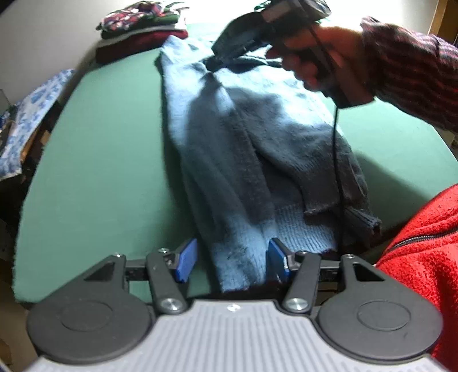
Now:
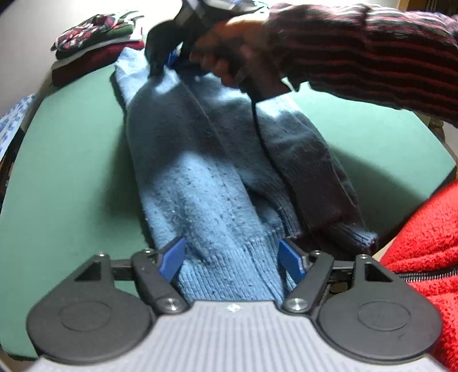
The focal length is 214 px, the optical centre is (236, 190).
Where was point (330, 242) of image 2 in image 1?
[340, 223]
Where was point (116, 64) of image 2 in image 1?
[161, 50]
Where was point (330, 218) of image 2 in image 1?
[342, 201]
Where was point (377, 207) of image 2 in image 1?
[386, 203]
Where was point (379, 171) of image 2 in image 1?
[392, 173]
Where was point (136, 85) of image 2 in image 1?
[181, 71]
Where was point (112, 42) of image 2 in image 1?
[157, 29]
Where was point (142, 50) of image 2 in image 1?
[186, 40]
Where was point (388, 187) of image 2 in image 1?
[398, 188]
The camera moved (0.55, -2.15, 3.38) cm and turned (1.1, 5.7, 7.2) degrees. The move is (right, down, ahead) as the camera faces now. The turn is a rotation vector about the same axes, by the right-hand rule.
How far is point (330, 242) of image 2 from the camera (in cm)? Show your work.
In image 1: (340, 223)
Lens distortion: too large to triangulate
Estimated depth ≈ 17.1 cm
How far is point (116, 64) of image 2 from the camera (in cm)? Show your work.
In image 1: (161, 50)
Lens distortion: too large to triangulate
Estimated depth ≈ 33.9 cm
